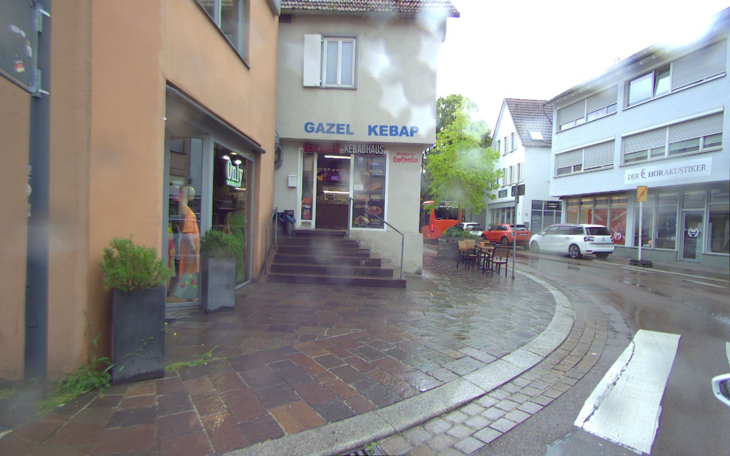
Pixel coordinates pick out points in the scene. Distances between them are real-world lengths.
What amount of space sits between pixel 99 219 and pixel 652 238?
959 inches

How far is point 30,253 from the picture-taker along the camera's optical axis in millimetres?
3006

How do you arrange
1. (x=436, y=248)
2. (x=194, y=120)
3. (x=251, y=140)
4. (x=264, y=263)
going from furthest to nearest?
1. (x=436, y=248)
2. (x=264, y=263)
3. (x=251, y=140)
4. (x=194, y=120)

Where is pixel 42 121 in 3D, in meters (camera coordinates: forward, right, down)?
(3.12, -2.72, -0.88)

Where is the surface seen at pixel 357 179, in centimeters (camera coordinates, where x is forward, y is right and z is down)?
(1034, -29, -136)

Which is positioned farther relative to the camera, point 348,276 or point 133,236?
point 348,276

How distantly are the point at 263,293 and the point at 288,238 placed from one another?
1502 millimetres

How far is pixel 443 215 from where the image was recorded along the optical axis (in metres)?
26.5

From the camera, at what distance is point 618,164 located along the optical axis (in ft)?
61.9

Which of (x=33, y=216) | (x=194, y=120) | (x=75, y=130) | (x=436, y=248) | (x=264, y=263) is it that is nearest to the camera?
(x=33, y=216)

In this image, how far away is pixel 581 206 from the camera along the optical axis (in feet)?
78.1

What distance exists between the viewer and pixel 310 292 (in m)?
8.19

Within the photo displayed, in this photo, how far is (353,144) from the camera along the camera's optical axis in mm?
10282

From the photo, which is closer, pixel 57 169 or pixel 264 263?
pixel 57 169

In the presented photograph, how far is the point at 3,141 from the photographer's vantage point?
3158 millimetres

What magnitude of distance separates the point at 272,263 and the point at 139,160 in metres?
4.65

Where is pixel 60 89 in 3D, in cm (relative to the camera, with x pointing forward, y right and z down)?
(316, -260, -114)

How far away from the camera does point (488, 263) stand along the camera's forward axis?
13.0m

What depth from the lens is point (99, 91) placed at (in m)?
3.31

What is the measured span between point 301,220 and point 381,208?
2.28 m

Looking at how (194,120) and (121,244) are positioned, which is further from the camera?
(194,120)

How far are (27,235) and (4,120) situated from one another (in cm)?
101

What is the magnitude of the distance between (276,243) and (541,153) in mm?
25365
